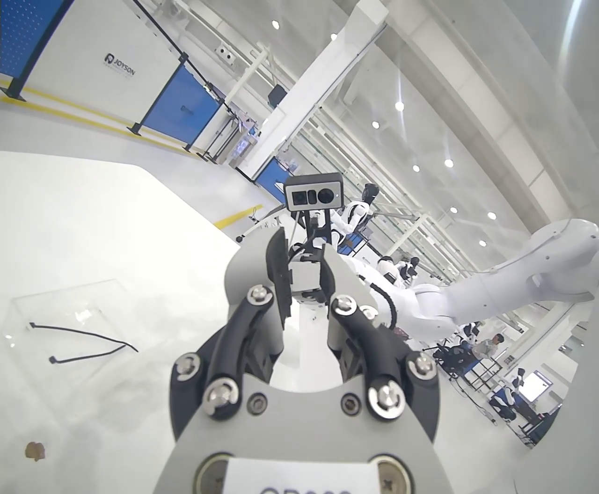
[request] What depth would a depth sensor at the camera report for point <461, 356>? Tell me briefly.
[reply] Its depth is about 5.14 m.
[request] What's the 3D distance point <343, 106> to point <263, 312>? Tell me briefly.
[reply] It comes to 6.01 m.
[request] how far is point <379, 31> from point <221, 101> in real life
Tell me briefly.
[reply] Close to 2.78 m.
